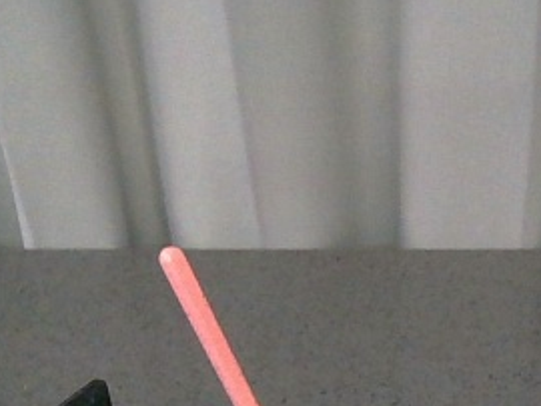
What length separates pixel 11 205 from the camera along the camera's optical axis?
70.1cm

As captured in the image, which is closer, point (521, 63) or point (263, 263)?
point (521, 63)

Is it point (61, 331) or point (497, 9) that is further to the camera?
point (61, 331)

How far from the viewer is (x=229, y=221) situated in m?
0.67

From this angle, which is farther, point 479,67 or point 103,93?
point 103,93

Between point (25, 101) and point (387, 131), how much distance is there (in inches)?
10.98

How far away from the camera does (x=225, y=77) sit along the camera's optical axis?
599mm

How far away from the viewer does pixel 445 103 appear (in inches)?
23.38

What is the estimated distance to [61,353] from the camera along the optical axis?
571 mm

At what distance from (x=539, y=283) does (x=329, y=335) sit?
175 millimetres

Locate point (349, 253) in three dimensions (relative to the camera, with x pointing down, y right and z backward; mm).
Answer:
(42, 67, -663)

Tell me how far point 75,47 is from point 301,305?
0.837ft

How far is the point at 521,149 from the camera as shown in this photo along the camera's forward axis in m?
0.60

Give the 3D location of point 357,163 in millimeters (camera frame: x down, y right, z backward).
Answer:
(-33, 73, -660)

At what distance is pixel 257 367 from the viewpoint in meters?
0.54

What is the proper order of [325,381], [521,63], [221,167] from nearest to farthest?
[325,381] → [521,63] → [221,167]

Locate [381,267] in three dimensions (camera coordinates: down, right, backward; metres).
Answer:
(0.052, 0.091, -0.641)

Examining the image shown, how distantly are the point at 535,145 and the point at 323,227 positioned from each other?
0.19 metres

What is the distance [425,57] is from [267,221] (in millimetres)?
190

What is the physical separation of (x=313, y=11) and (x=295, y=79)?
2.09 inches

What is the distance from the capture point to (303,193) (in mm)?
659

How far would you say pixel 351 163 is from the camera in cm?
65.9

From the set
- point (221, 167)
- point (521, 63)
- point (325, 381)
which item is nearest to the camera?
point (325, 381)
